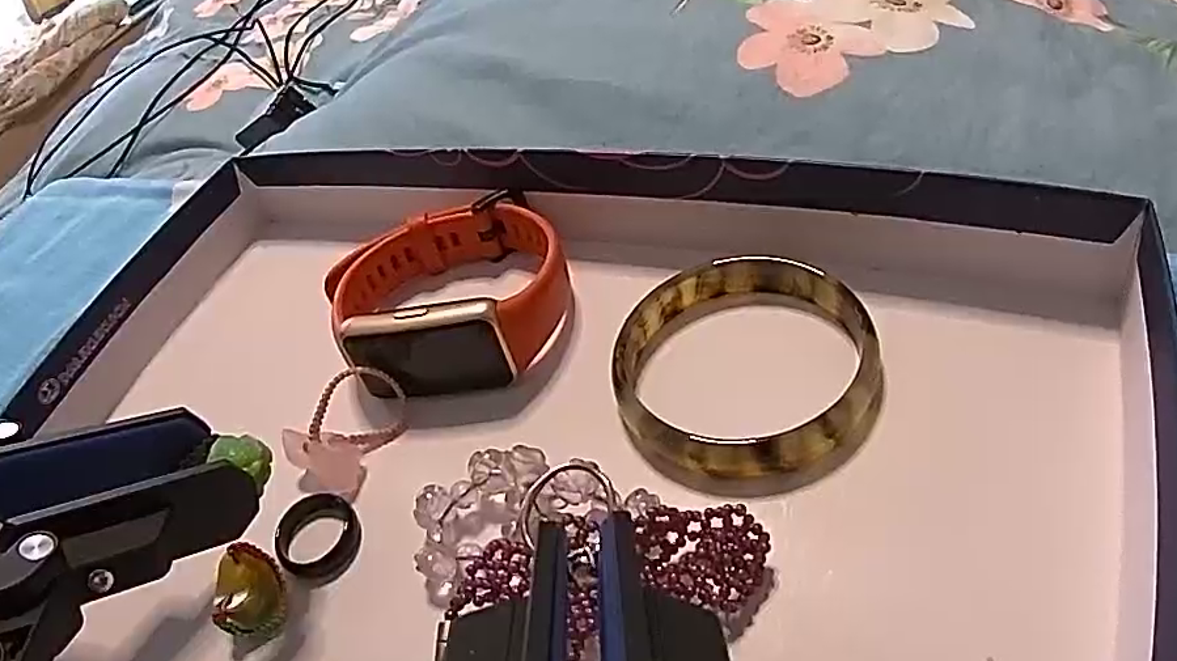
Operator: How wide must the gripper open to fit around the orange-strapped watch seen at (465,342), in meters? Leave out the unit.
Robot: 0.061
